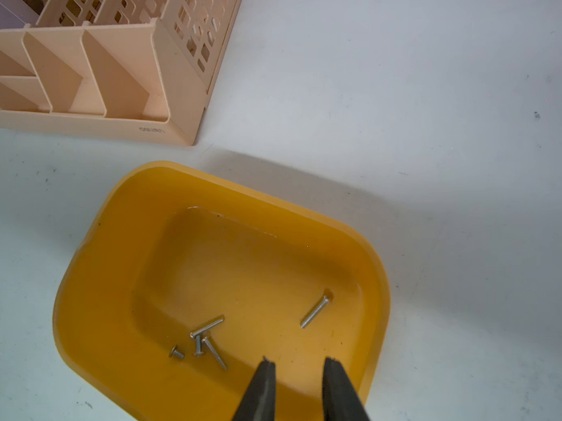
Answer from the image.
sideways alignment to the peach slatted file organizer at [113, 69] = left by 19.8 cm
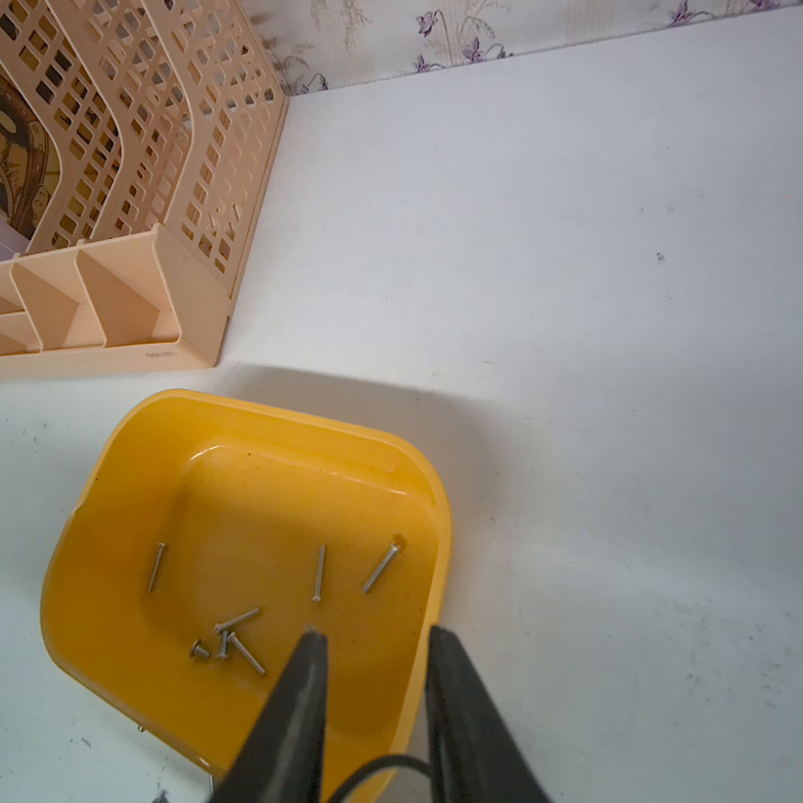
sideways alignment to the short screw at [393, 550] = right by 1.5 cm
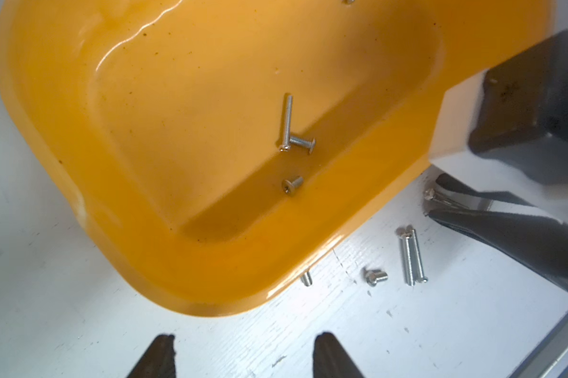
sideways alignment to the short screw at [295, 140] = right by 3.0 cm
